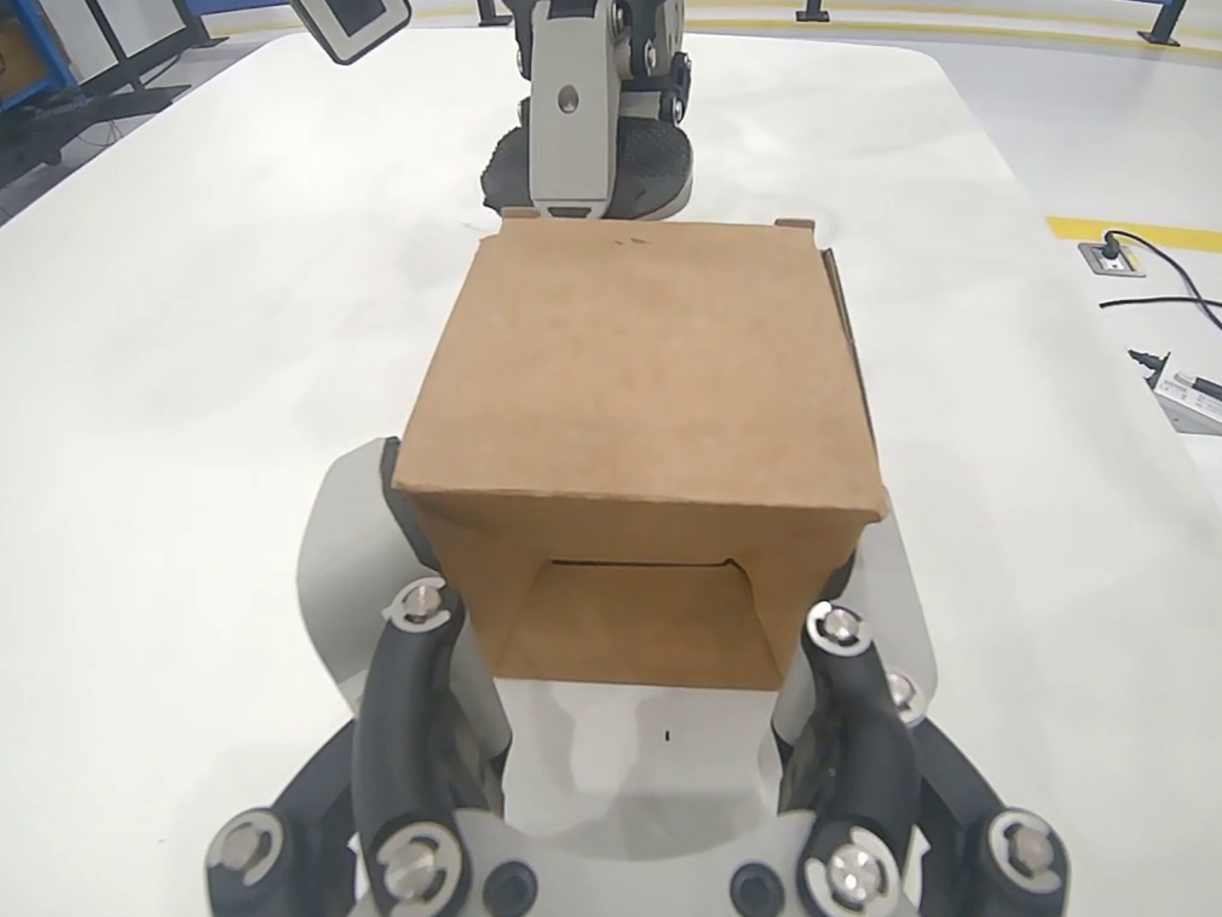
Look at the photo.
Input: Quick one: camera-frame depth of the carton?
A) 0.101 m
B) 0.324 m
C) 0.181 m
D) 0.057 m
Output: A)
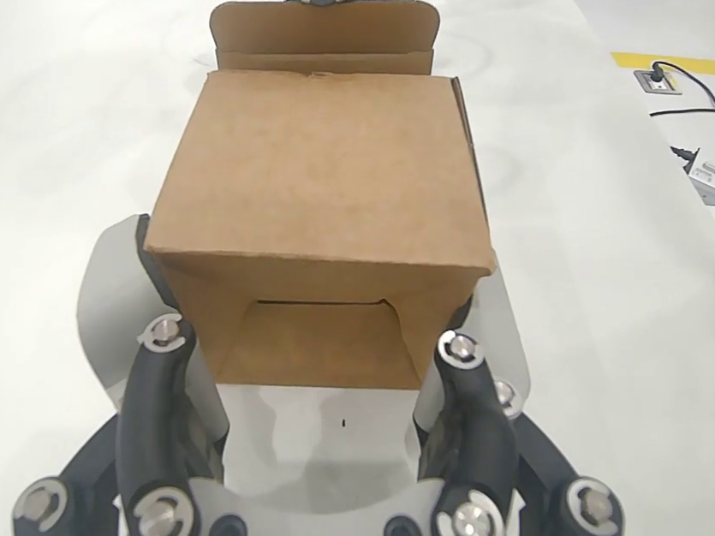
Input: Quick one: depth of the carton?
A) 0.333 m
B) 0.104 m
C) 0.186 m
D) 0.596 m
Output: B)
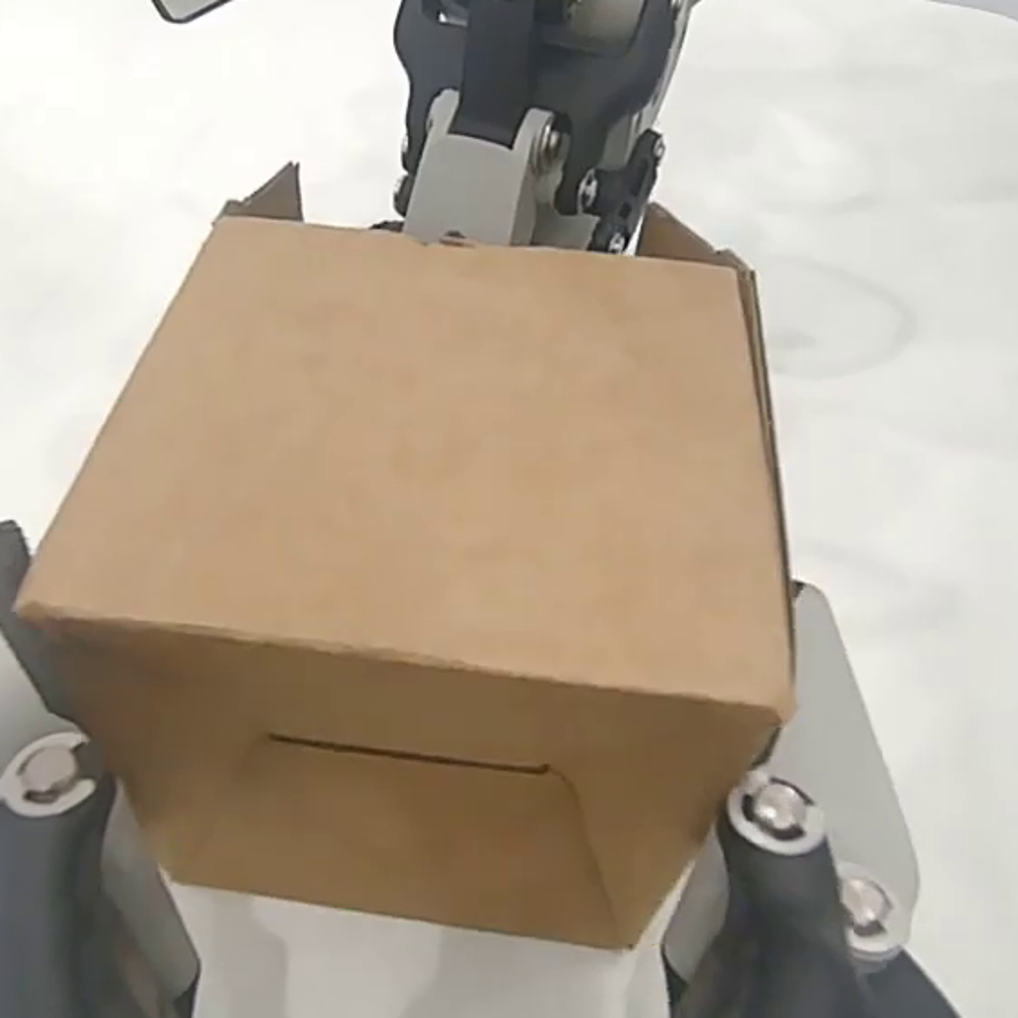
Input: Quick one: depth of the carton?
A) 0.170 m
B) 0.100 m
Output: B)
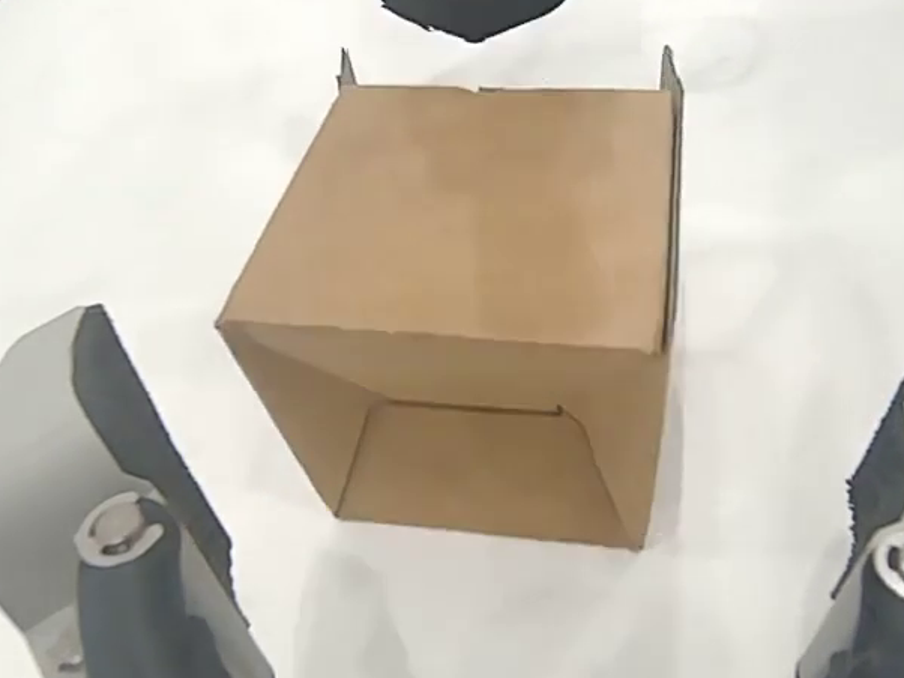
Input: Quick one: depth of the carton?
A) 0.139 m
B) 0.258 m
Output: A)
